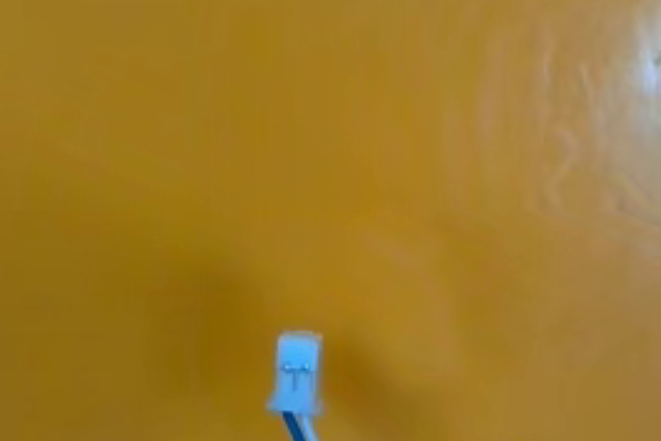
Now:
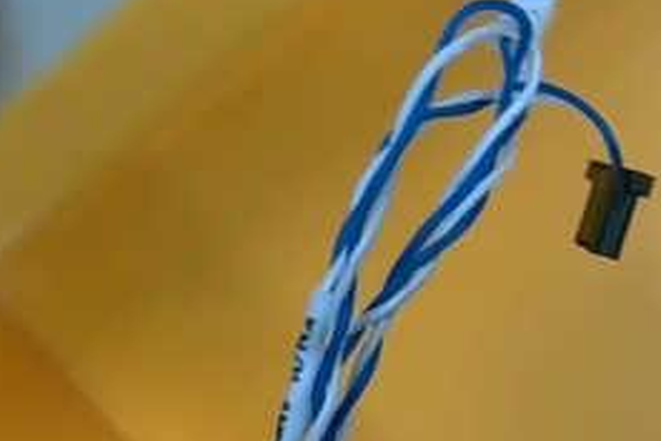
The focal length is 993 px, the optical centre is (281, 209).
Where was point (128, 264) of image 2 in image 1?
out of view
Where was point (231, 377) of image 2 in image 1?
out of view
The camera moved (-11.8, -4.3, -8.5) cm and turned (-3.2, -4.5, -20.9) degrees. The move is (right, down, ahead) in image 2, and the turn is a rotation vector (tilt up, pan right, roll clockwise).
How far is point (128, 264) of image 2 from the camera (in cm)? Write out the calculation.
Same point in image 1: out of view, so can't triangulate
Depth ≈ 22.4 cm
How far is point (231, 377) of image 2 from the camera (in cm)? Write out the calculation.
Same point in image 1: out of view, so can't triangulate
Depth ≈ 22.8 cm
